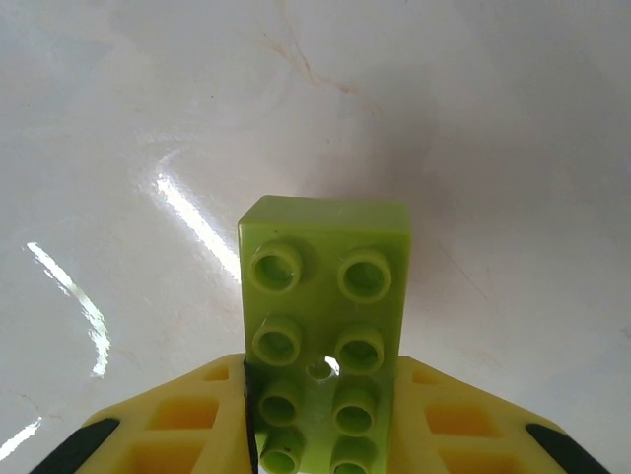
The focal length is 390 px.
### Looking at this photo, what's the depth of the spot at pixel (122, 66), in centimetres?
12.3 cm

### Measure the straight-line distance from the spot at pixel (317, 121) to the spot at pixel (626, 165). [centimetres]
9.0 cm

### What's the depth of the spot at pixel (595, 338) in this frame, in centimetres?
12.8 cm

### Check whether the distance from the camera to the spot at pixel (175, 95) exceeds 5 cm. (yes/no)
yes

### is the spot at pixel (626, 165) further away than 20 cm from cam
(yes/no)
no

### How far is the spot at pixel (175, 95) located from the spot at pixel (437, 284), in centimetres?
10.6 cm

